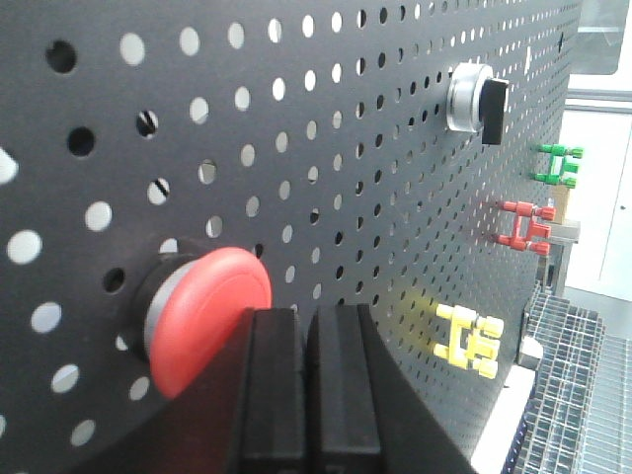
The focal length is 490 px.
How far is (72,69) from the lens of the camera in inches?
3.77

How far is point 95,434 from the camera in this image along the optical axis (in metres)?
0.120

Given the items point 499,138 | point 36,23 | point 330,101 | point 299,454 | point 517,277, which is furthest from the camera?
point 517,277

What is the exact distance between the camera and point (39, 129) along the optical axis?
3.67 inches

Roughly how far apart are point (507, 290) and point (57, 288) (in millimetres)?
522

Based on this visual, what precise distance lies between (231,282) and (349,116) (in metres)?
0.086

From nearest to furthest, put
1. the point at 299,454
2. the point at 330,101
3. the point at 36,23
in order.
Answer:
the point at 299,454, the point at 36,23, the point at 330,101

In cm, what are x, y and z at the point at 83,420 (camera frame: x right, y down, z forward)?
(-5.2, 4.8, 11.6)

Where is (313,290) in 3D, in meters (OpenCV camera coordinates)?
(0.003, 0.029, 0.187)

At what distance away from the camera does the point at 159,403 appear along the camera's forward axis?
136 mm

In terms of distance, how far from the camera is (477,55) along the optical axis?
0.288 meters

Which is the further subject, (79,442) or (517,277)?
(517,277)

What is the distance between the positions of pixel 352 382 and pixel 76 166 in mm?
69

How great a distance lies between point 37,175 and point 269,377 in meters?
0.059

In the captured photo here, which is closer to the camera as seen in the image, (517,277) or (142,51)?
(142,51)

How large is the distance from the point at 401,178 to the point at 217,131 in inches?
4.91

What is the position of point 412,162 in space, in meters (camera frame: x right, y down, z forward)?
(0.053, -0.027, 0.239)

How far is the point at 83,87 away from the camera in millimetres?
98

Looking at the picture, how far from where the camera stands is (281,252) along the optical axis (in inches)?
6.48

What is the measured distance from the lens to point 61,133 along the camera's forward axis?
9.7 cm

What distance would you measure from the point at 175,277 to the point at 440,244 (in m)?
0.221

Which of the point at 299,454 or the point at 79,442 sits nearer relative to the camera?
the point at 299,454

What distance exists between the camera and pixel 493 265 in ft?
1.483
